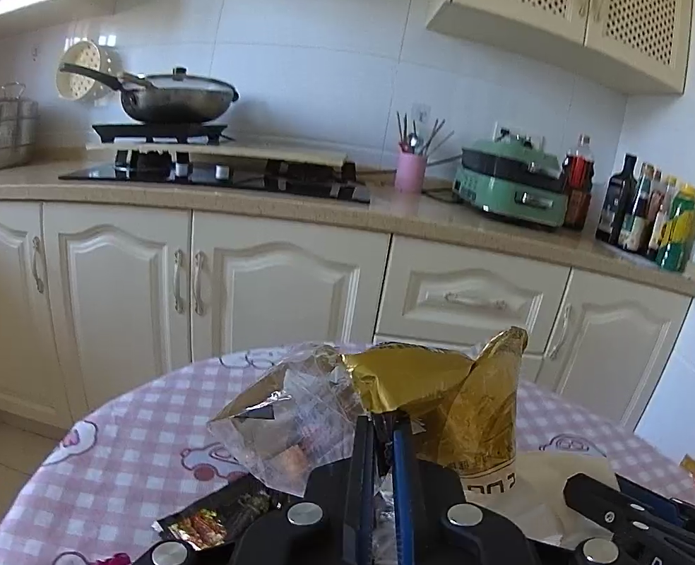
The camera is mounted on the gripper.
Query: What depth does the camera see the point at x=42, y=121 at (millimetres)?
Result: 1277
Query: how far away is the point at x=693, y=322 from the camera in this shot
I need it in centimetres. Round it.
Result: 87
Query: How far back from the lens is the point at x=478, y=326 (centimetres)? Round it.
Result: 92
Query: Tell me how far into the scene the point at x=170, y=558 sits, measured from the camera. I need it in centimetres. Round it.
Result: 6
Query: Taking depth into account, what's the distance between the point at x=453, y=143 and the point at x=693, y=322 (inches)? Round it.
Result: 35
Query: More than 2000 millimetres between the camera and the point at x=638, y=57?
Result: no
